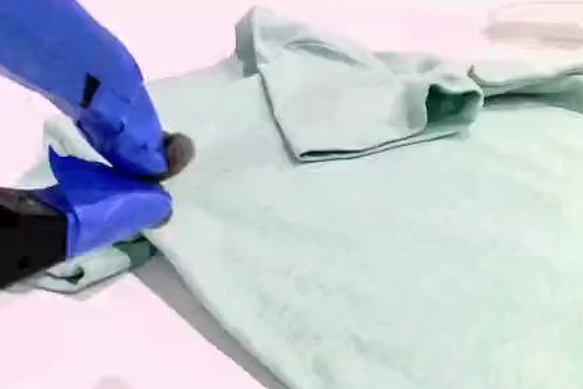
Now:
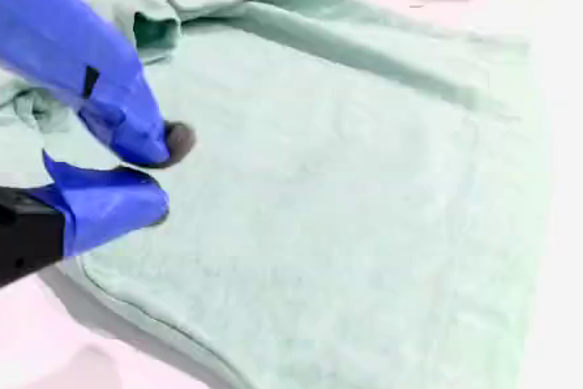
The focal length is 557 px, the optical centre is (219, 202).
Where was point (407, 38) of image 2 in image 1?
out of view
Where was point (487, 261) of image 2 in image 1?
out of view
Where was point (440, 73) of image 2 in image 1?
out of view
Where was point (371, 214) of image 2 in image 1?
out of view
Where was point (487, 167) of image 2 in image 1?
out of view
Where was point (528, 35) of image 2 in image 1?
out of view
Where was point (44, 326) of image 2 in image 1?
out of view
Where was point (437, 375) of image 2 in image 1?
out of view
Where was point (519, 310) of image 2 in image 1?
out of view
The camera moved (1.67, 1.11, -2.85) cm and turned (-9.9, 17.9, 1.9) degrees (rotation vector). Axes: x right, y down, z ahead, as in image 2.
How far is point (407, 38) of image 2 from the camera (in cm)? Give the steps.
Match in image 1: out of view, so can't triangulate
Depth: about 27.4 cm
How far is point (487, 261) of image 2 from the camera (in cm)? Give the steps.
Match in image 1: out of view, so can't triangulate
Depth: about 16.9 cm
